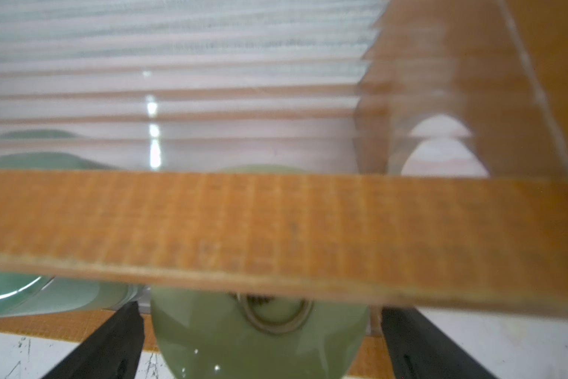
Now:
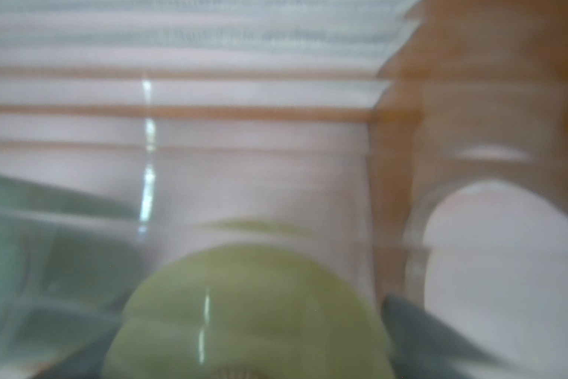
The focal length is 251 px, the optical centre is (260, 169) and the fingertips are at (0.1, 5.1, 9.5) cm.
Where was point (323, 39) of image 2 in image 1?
[314, 45]
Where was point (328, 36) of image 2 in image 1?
[318, 45]
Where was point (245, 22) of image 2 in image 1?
[247, 35]
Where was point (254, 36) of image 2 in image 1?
[255, 45]
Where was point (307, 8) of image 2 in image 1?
[299, 24]
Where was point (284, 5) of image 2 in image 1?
[280, 24]
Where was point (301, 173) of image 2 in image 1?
[299, 153]
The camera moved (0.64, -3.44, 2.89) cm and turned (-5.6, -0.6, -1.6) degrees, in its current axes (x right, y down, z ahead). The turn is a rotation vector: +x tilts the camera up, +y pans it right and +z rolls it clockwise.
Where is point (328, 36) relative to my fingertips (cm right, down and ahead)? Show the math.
Same point in image 1: (318, 45)
Lens distortion: small, but non-square pixels can throw off triangulation
Estimated depth ≈ 22.1 cm
Right of the camera ≈ 6.0 cm
Down from the camera ≈ -10.9 cm
Offset = (right, down, depth) − fingertips = (6.0, -10.9, 22.1) − (0.1, 5.1, 9.5) = (5.9, -16.0, 12.6) cm
Between the fingers? no
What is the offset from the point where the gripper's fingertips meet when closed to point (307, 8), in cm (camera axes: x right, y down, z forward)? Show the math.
Same point in image 1: (299, 24)
Lens distortion: small, but non-square pixels can throw off triangulation
Estimated depth ≈ 22.4 cm
Right of the camera ≈ 4.2 cm
Down from the camera ≈ -13.4 cm
Offset = (right, down, depth) − fingertips = (4.2, -13.4, 22.4) − (0.1, 5.1, 9.5) = (4.1, -18.5, 12.9) cm
Between the fingers? no
